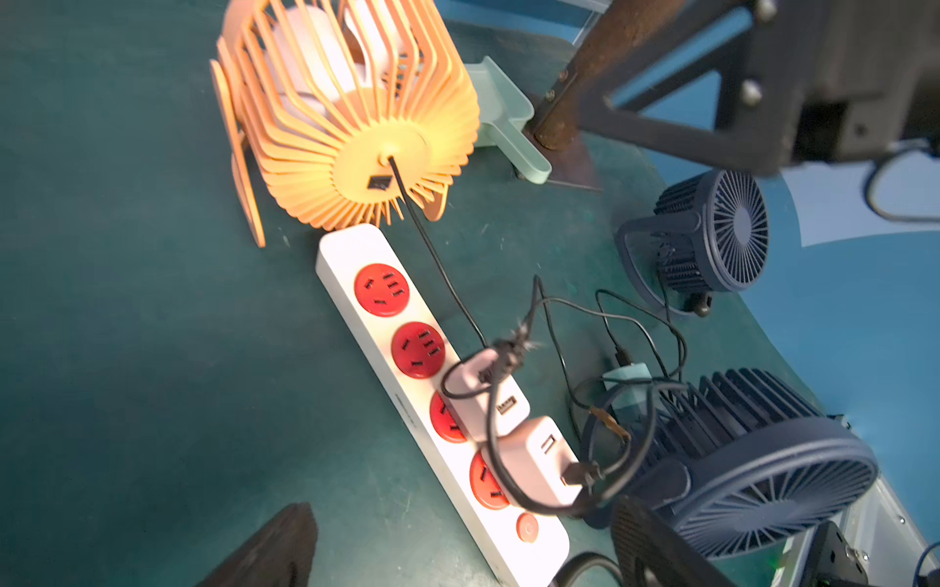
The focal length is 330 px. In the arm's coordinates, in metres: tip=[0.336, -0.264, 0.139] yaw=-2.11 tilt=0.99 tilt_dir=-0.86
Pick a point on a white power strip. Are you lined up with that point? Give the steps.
White power strip: at (520, 541)
Going straight down, the gripper lands at: (376, 479)
Offset right in the image ≈ 0.082 m
Offset up in the image ≈ -0.031 m
Image right, in the arm's axes = (cos(yaw), sin(yaw)) = (cos(-2.11), sin(-2.11)) = (-0.513, -0.858)
Image up, in the arm's axes = (-sin(yaw), cos(yaw)) = (0.858, -0.513)
Move = offset right × image right + offset up × image up = 0.082 × (-0.513, -0.858) + (-0.031) × (0.858, -0.513) = (-0.069, -0.054) m
Goal = tip + move = (0.336, -0.264) + (-0.069, -0.054) = (0.267, -0.318) m
Length of the move = √((-0.069)² + (-0.054)²) = 0.088 m
Lined up (within 0.02 m)? 0.088 ≥ 0.02, so no
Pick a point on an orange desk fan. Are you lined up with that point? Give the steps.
Orange desk fan: at (340, 92)
Going straight down, the gripper lands at: (376, 479)
Offset right in the image ≈ -0.056 m
Offset up in the image ≈ 0.144 m
Image right, in the arm's axes = (cos(yaw), sin(yaw)) = (cos(-2.11), sin(-2.11)) = (-0.513, -0.858)
Image up, in the arm's axes = (-sin(yaw), cos(yaw)) = (0.858, -0.513)
Move = offset right × image right + offset up × image up = -0.056 × (-0.513, -0.858) + 0.144 × (0.858, -0.513) = (0.152, -0.026) m
Goal = tip + move = (0.336, -0.264) + (0.152, -0.026) = (0.488, -0.290) m
Length of the move = √(0.152² + (-0.026)²) = 0.154 m
Lined up (within 0.02 m)? 0.154 ≥ 0.02, so no
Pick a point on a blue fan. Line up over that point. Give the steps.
Blue fan: at (706, 225)
Going straight down, the gripper lands at: (376, 479)
Offset right in the image ≈ 0.272 m
Offset up in the image ≈ 0.204 m
Image right, in the arm's axes = (cos(yaw), sin(yaw)) = (cos(-2.11), sin(-2.11)) = (-0.513, -0.858)
Image up, in the arm's axes = (-sin(yaw), cos(yaw)) = (0.858, -0.513)
Move = offset right × image right + offset up × image up = 0.272 × (-0.513, -0.858) + 0.204 × (0.858, -0.513) = (0.035, -0.338) m
Goal = tip + move = (0.336, -0.264) + (0.035, -0.338) = (0.371, -0.602) m
Length of the move = √(0.035² + (-0.338)²) = 0.340 m
Lined up before moving (within 0.02 m)? 0.340 ≥ 0.02, so no
